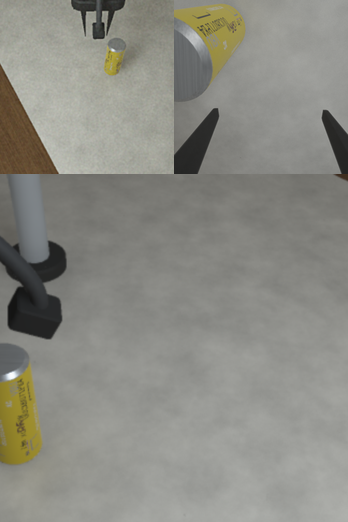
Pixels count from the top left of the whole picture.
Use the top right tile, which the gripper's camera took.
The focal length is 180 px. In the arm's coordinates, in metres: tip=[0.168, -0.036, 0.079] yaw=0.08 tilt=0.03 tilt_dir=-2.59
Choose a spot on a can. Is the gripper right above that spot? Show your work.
Can: pixel (187, 49)
Where the gripper would land: (273, 48)
Gap right in the picture ≈ -0.043 m
Gap up in the picture ≈ 0.035 m
Picture right, in the arm's axes = (cos(yaw), sin(yaw)) = (cos(0.08), sin(0.08)) = (0.997, 0.080)
Picture up, in the arm's axes = (-sin(yaw), cos(yaw)) = (-0.080, 0.997)
Move = gap right × picture right + gap up × picture up = -0.043 × (0.997, 0.080) + 0.035 × (-0.080, 0.997) = (-0.046, 0.031) m
New position = tip + move = (0.168, -0.036) + (-0.046, 0.031) = (0.122, -0.005) m
Length of the move = √((-0.046)² + 0.031²) = 0.055 m
Lined up (within 0.02 m)? 0.055 ≥ 0.02, so no
